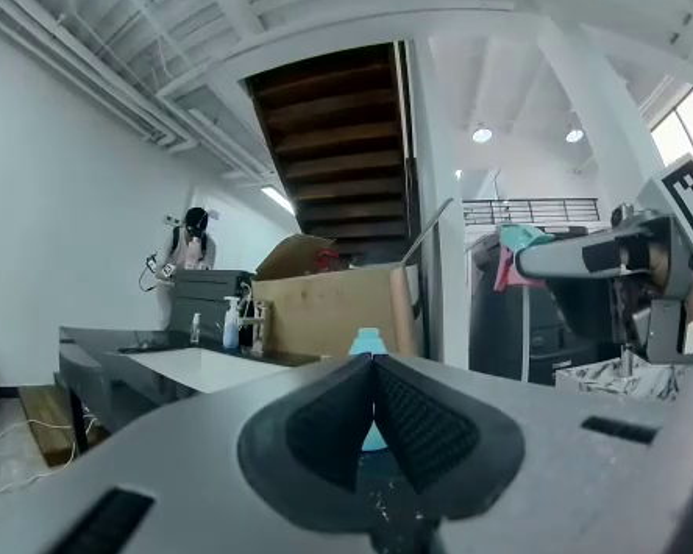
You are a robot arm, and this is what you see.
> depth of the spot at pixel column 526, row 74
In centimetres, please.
137.2 centimetres.
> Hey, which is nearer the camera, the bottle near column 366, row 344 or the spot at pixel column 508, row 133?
The bottle near column 366, row 344.
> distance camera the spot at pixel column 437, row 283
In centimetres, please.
99.3 centimetres.
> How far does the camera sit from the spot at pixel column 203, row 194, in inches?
104.9 inches.
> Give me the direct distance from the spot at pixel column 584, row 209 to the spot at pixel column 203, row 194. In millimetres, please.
6755 millimetres.
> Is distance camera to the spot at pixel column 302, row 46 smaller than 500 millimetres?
No.
